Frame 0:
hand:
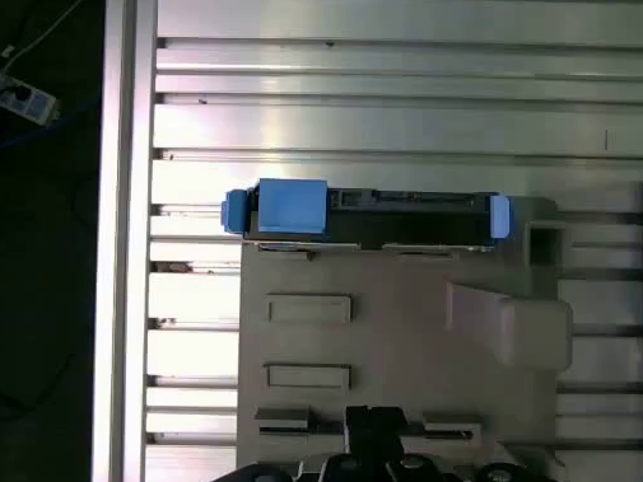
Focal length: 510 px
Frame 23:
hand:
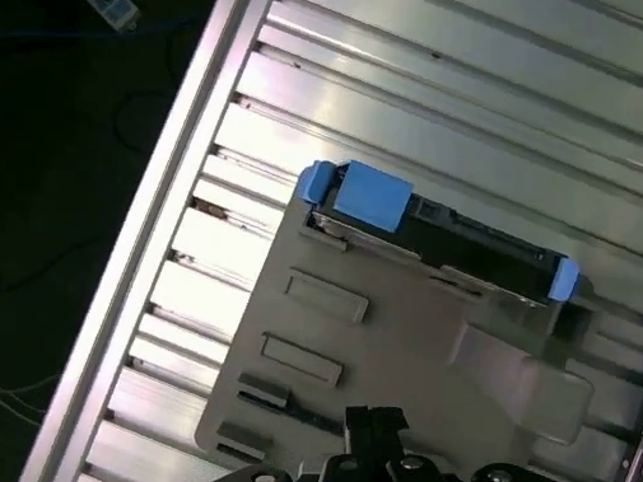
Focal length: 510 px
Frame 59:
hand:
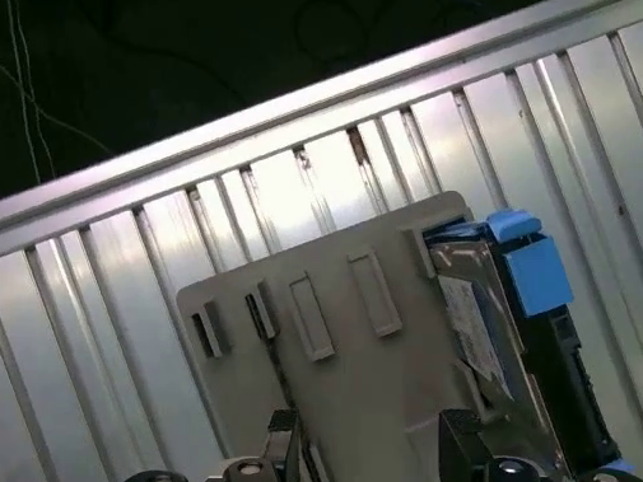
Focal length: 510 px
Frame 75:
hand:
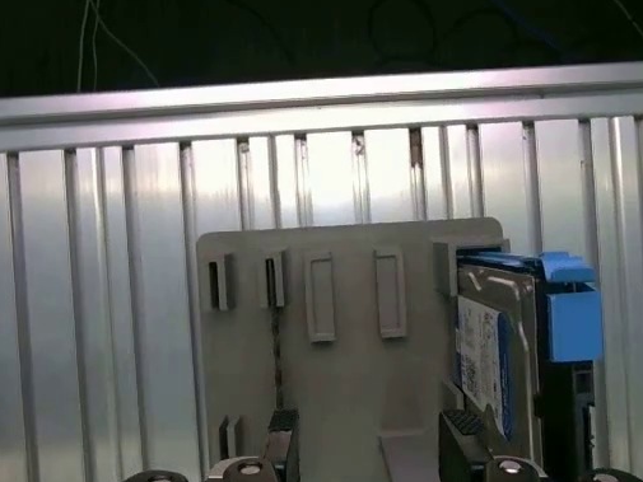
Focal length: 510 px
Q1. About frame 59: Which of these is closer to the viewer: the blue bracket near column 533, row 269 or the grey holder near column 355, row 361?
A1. blue bracket

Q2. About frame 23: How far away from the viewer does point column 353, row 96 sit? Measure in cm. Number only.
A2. 35.5

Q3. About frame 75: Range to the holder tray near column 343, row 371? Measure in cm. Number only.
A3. 34.0

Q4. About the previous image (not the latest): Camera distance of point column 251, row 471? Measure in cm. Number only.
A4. 11.3

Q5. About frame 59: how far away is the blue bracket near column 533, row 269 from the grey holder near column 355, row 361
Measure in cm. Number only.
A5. 17.5

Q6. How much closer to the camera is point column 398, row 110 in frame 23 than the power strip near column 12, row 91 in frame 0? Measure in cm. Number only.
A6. 82.3

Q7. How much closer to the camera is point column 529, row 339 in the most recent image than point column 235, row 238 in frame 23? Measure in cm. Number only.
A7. 15.7

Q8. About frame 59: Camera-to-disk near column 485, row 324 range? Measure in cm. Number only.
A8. 23.4

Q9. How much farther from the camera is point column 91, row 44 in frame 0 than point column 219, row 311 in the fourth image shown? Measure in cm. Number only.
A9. 85.2

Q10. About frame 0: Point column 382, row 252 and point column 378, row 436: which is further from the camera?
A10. point column 382, row 252

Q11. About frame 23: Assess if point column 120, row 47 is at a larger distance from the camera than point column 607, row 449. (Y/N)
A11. Y.

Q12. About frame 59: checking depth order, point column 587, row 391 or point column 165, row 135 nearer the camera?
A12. point column 587, row 391

